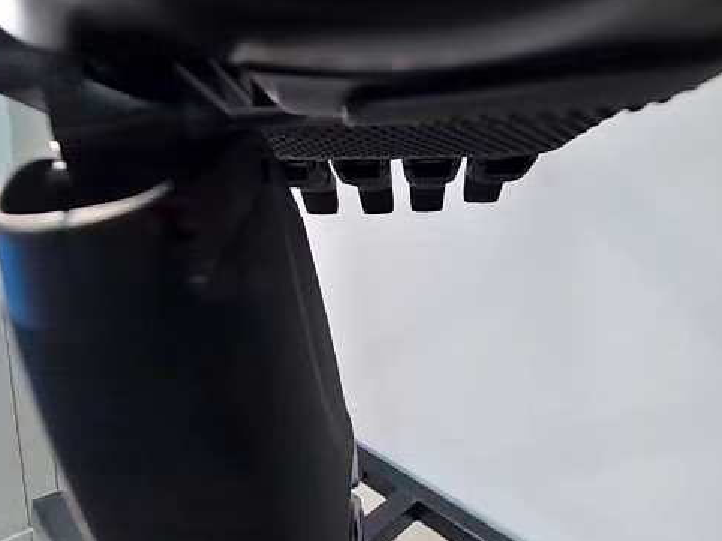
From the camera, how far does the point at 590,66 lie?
47 millimetres

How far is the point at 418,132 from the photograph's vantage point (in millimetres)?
66

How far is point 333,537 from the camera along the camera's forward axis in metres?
0.069

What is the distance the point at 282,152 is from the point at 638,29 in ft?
0.163

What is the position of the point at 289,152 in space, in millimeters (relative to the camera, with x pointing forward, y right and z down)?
(73, -11, -19)

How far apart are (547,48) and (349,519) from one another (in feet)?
0.245

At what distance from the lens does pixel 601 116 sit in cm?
6.1

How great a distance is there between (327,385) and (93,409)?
0.099 feet

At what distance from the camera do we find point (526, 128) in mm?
63

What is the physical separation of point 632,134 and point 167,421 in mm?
317

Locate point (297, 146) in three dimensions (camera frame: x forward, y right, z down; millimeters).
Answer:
(69, -10, -19)

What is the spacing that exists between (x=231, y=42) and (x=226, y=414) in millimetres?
43

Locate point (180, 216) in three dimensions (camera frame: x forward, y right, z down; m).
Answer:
(0.051, -0.020, -0.006)

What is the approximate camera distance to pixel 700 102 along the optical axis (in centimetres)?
25.1

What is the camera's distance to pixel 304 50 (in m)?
0.048

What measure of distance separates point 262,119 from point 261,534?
0.053 meters

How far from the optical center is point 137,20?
0.046 metres

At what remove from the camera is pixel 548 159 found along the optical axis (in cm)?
32.2
